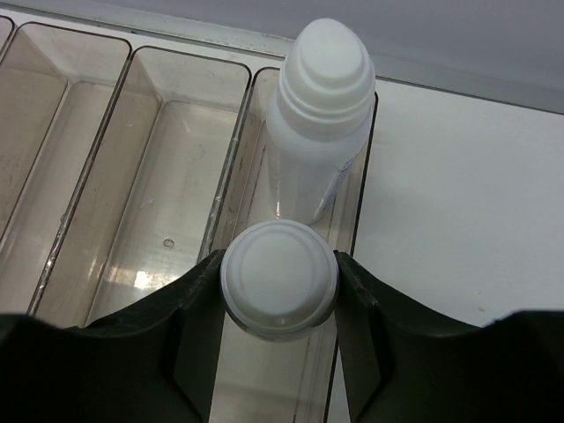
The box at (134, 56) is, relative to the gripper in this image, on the left.
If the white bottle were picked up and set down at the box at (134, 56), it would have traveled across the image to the left.
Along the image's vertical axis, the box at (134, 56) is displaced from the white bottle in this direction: up.
